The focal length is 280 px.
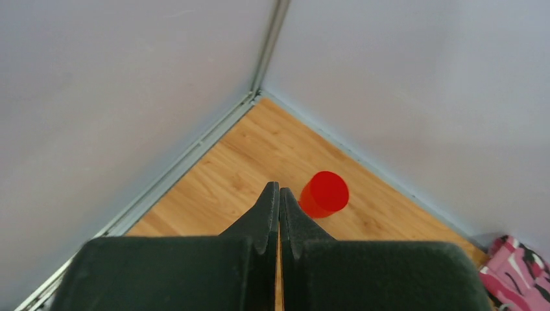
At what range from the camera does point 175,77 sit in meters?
0.465

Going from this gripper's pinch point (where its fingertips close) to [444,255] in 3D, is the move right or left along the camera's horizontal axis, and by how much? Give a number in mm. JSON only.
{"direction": "right", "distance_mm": 20}

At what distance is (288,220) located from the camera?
0.311 feet

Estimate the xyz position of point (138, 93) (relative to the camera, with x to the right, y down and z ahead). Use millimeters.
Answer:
(-207, -95, 406)

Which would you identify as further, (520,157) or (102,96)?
(520,157)

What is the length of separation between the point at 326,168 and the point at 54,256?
60.4cm

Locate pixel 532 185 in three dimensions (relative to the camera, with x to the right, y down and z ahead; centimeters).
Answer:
(56.2, 6.1, 61.5)

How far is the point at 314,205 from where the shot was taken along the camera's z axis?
0.519 metres

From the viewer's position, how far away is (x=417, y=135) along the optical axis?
2.231 ft

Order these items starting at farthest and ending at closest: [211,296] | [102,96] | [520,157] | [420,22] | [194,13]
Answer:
[520,157]
[420,22]
[194,13]
[102,96]
[211,296]

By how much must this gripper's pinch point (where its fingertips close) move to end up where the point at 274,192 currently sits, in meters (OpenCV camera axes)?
(-0.002, -0.003, -0.019)

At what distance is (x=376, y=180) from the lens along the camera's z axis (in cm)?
79.0

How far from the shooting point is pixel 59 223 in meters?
0.438

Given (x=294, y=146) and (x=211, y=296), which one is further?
(x=294, y=146)

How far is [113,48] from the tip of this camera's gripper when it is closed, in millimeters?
292

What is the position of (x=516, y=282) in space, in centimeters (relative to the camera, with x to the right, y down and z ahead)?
(58.3, 30.5, 68.2)

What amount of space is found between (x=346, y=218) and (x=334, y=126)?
0.857ft

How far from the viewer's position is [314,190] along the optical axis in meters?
0.530

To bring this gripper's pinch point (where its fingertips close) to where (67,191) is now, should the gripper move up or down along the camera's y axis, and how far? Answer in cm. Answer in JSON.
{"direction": "down", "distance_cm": 3.0}

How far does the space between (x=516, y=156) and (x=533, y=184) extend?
8.7cm

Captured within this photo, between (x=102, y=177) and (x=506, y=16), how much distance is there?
714mm

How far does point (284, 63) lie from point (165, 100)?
0.367 metres

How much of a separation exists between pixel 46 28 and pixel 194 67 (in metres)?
0.261

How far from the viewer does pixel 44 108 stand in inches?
11.37

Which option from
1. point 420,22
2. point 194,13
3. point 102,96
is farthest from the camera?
point 420,22

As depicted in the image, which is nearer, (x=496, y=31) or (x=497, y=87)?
(x=496, y=31)

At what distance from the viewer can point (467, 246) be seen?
772mm
